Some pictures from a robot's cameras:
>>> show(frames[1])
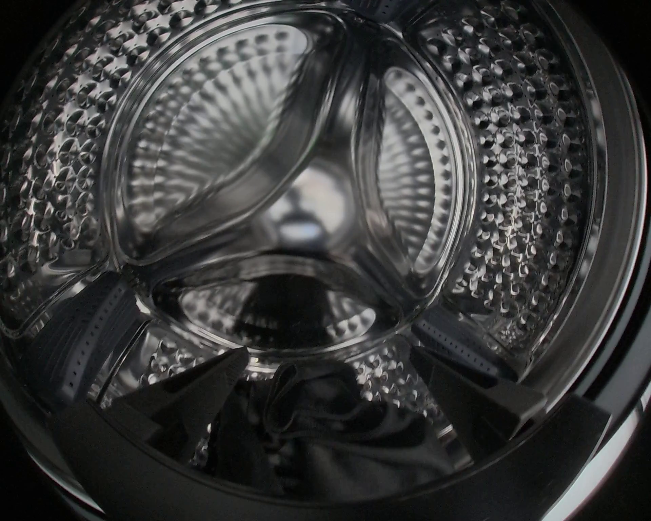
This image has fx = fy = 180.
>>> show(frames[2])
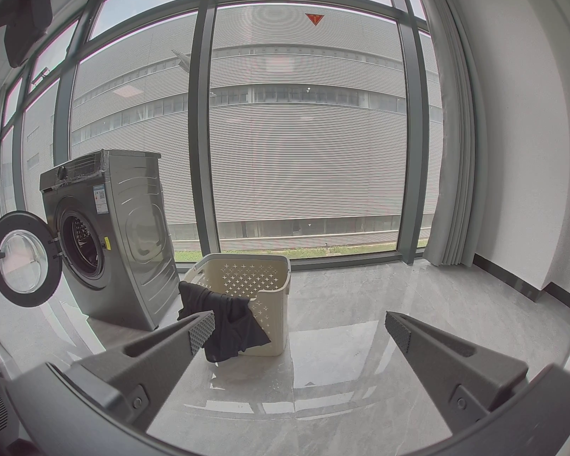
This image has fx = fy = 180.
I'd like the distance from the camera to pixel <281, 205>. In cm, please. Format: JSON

{"value_cm": 123.6}

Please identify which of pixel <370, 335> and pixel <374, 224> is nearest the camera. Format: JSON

{"value": "pixel <370, 335>"}

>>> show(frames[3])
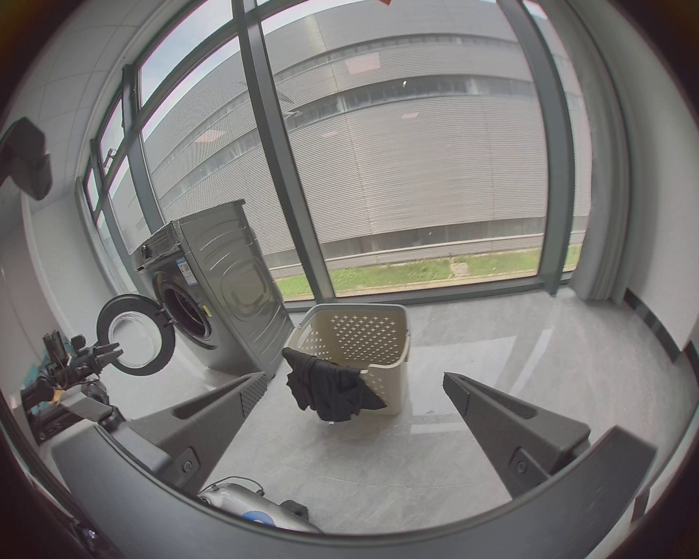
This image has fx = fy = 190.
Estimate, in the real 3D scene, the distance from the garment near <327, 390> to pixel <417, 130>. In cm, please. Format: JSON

{"value_cm": 114.2}

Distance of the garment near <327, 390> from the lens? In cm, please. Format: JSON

{"value_cm": 50.5}

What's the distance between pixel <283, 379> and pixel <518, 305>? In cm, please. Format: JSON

{"value_cm": 136.9}

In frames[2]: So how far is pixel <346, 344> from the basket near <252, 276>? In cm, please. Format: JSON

{"value_cm": 51.0}

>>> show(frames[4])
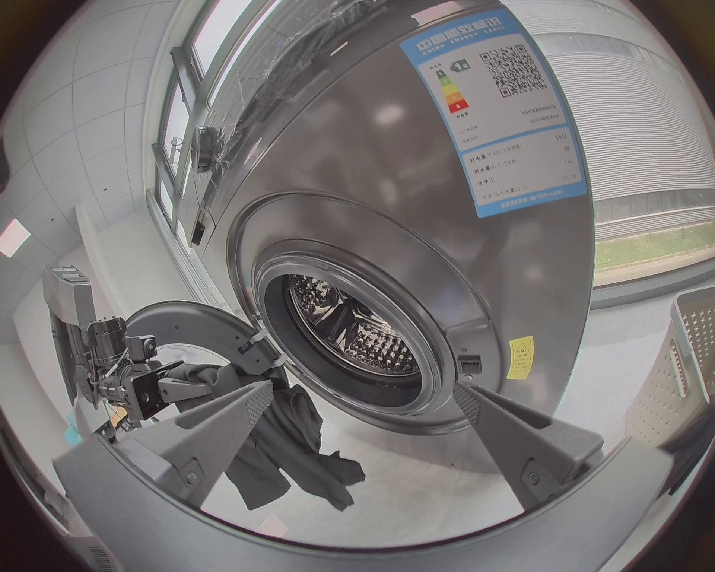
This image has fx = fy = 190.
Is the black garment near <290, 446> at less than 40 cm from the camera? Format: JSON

{"value": true}

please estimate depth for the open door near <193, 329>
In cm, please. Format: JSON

{"value_cm": 30.9}

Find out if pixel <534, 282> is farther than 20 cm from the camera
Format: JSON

{"value": false}

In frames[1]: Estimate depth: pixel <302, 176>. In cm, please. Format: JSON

{"value_cm": 13.7}

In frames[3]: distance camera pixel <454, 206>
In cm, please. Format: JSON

{"value_cm": 88.8}

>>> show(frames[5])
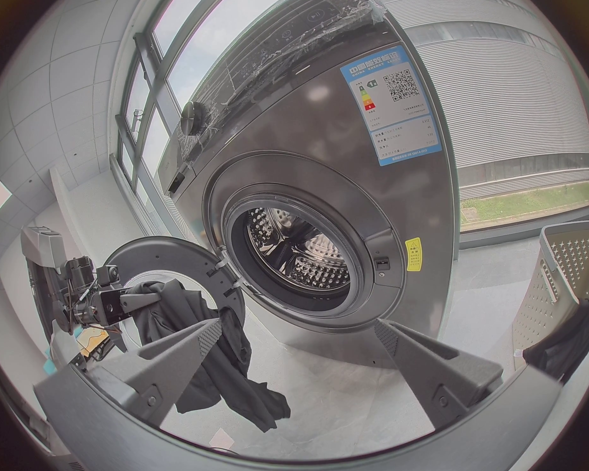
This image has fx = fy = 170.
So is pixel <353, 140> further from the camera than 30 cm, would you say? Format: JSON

{"value": false}

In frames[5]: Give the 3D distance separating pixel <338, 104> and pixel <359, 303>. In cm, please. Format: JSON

{"value_cm": 31.5}

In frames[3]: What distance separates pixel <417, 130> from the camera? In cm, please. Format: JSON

{"value_cm": 73.5}

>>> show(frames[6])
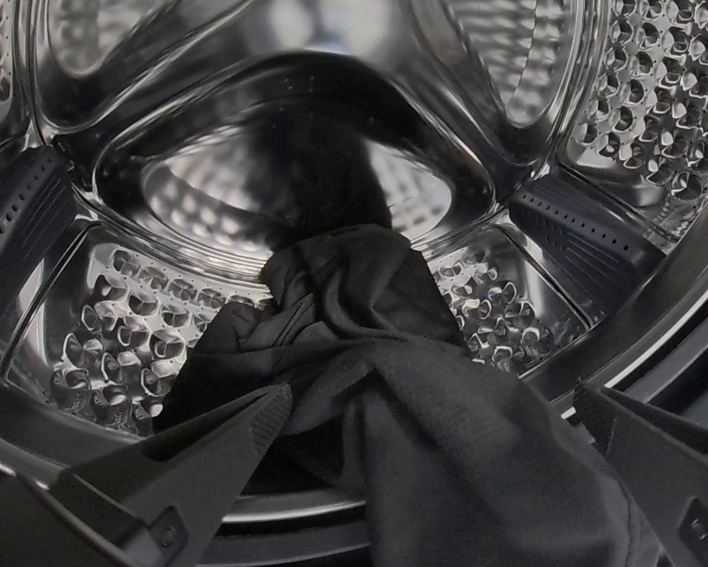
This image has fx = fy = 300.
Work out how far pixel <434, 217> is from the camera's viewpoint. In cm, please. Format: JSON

{"value_cm": 30.3}

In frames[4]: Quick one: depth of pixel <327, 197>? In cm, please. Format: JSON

{"value_cm": 13.8}

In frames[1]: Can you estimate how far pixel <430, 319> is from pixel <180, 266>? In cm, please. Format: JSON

{"value_cm": 34.1}

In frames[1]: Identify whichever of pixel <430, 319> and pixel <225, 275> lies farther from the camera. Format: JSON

{"value": "pixel <430, 319>"}

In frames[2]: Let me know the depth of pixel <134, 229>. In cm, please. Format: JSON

{"value_cm": 67.4}

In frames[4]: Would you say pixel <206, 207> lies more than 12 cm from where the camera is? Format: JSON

{"value": true}

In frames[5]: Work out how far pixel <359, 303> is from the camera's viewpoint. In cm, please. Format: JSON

{"value_cm": 29.1}

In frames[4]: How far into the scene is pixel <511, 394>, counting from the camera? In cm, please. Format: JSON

{"value_cm": 14.7}

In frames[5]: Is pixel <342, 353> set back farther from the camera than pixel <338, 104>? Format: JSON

{"value": true}

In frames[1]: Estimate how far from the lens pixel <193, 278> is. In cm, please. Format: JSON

{"value_cm": 17.2}

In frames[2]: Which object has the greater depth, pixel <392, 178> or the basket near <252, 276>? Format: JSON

{"value": "pixel <392, 178>"}

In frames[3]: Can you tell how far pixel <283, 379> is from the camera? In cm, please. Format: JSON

{"value_cm": 85.8}

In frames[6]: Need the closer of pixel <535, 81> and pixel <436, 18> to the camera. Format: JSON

{"value": "pixel <436, 18>"}

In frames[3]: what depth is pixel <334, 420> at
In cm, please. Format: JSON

{"value_cm": 52.8}

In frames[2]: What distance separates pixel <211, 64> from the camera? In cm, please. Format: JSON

{"value_cm": 89.7}

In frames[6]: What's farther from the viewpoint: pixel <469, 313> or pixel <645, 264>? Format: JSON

{"value": "pixel <469, 313>"}

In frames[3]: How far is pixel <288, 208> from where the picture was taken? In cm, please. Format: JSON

{"value_cm": 90.5}

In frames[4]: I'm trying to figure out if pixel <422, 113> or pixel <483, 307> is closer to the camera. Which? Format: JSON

{"value": "pixel <422, 113>"}

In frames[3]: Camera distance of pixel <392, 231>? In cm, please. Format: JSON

{"value_cm": 102.4}

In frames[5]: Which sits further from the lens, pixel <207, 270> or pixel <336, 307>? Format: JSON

{"value": "pixel <207, 270>"}

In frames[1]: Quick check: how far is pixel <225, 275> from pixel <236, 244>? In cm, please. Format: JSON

{"value_cm": 4.5}

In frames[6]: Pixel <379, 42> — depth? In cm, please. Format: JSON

{"value_cm": 16.3}

